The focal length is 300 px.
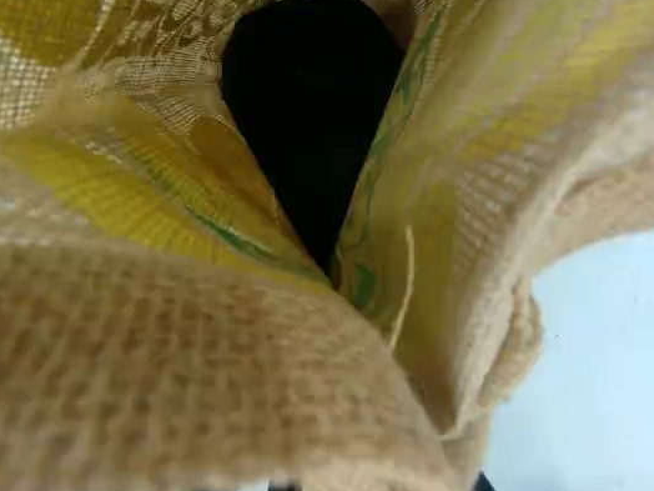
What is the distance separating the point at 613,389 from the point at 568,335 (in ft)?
0.384

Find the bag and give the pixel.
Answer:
[139,360]

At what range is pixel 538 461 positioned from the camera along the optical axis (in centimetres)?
42.6

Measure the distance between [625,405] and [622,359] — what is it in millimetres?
83

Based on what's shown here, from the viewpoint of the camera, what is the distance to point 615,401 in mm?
387

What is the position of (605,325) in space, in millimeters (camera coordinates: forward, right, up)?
(350, 331, -95)

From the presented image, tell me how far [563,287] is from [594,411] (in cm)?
20.6

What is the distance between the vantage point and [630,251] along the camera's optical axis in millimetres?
320

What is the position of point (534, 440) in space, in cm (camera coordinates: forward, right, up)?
(41.3, 29.2, -27.3)

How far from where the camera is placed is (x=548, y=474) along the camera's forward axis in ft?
1.425

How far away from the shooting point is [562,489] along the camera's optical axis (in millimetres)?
445

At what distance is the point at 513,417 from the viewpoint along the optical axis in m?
0.400

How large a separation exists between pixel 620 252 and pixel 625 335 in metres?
0.114

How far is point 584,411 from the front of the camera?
0.394 metres

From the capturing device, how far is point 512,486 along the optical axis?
44.4 centimetres
